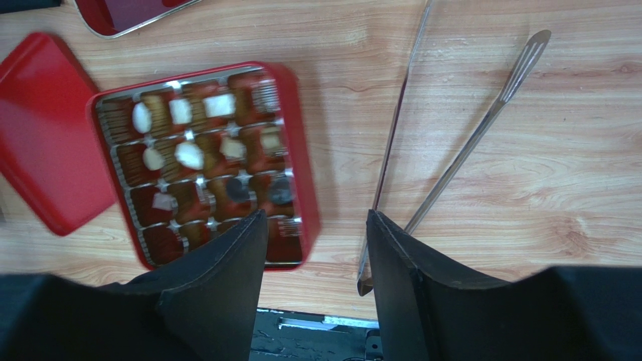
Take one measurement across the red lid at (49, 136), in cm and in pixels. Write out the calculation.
True span: about 24.2 cm
Edge pixels: (33, 33), (65, 234)
Span in the image = sqrt((65 - 33)^2 + (234 - 33)^2) = 204 px
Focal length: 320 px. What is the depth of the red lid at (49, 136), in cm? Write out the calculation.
Distance from the camera = focal length * true span / span in the image = 320 * 24.2 / 204 = 38.0 cm
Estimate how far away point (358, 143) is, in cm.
30.6
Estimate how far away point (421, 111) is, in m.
0.286
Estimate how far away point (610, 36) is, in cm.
24.2
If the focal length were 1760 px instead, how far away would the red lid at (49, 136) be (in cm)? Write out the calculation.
Distance from the camera = focal length * true span / span in the image = 1760 * 24.2 / 204 = 208.8 cm
